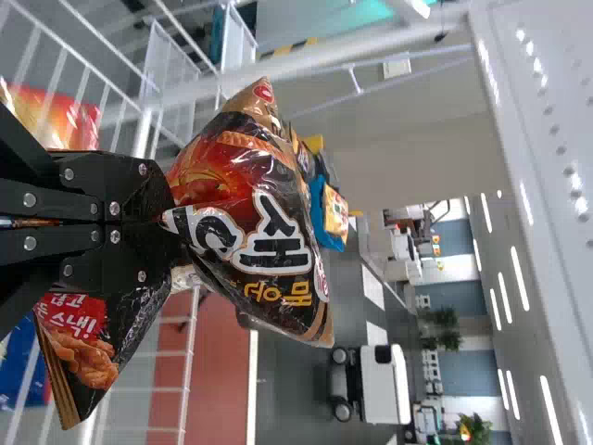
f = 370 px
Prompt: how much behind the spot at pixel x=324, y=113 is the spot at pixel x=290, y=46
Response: 0.9 ft.

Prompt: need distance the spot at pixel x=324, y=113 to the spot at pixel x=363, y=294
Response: 15.1 ft.

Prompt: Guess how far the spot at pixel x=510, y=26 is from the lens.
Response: 0.9 ft.

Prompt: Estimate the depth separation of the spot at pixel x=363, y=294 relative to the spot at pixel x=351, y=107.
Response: 13.9 ft.

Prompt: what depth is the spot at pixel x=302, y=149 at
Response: 4.6 ft.

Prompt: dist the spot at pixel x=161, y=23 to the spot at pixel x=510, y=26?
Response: 6.6 ft.

